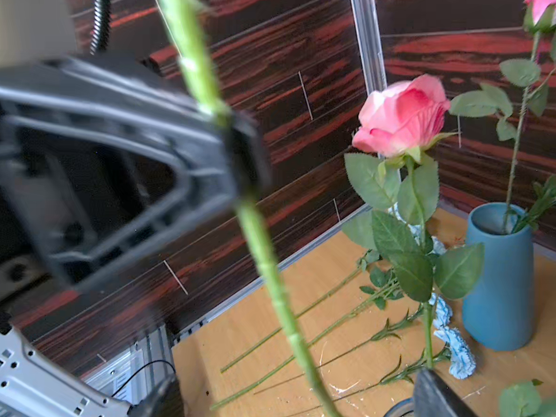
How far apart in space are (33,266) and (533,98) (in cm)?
52.0

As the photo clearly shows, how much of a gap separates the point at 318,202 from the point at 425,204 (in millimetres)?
623

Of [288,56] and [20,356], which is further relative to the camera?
[288,56]

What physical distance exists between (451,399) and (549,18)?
46.1 centimetres

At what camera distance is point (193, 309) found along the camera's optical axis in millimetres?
820

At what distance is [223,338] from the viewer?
2.316 ft

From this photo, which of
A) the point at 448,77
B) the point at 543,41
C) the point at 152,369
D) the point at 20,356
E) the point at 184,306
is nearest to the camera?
the point at 20,356

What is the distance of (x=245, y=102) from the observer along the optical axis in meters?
0.695

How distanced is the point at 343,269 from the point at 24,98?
0.702 metres

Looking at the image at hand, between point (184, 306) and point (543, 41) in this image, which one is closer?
point (543, 41)

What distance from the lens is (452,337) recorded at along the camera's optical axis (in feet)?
1.531

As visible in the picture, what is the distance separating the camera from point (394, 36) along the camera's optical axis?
0.692 metres

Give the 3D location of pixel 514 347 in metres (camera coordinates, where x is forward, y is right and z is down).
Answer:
(0.469, 0.363, 0.199)

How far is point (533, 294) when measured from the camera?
0.436 meters

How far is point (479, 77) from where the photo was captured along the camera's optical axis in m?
0.556

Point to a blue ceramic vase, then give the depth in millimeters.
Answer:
[499, 276], 423 millimeters

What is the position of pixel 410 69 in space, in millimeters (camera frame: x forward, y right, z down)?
(695, 298, -289)

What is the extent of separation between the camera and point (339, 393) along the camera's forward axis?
525 mm
